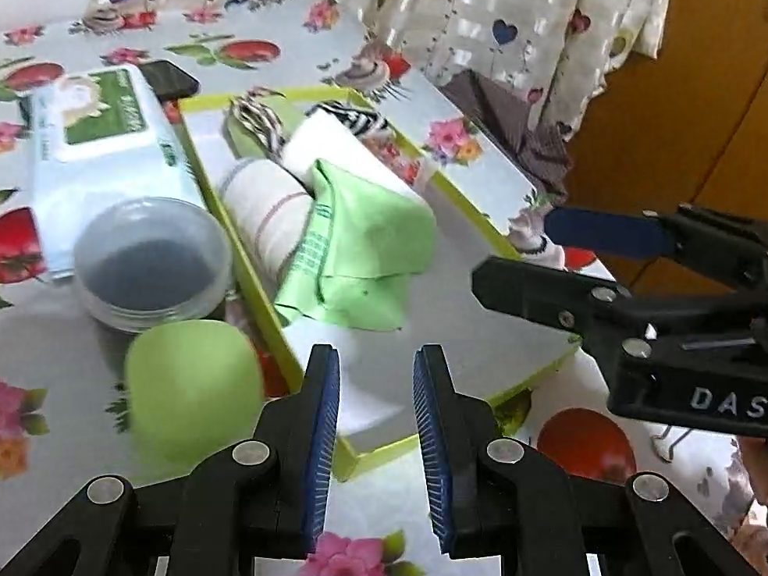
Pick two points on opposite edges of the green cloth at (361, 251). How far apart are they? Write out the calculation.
Physical size ≈ 8.2 cm
Opposite edges: (340, 325), (380, 187)
Apparent size = sqrt((380 - 340)^2 + (325 - 187)^2) = 144 px
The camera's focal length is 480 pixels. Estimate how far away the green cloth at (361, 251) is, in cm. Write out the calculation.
Depth = focal length * physical size / apparent size = 480 * 8.2 / 144 = 27.3 cm
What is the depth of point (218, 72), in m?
0.449
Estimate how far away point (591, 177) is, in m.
0.999
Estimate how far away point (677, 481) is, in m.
0.218
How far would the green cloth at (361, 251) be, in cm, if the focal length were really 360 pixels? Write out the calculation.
Depth = focal length * physical size / apparent size = 360 * 8.2 / 144 = 20.5 cm
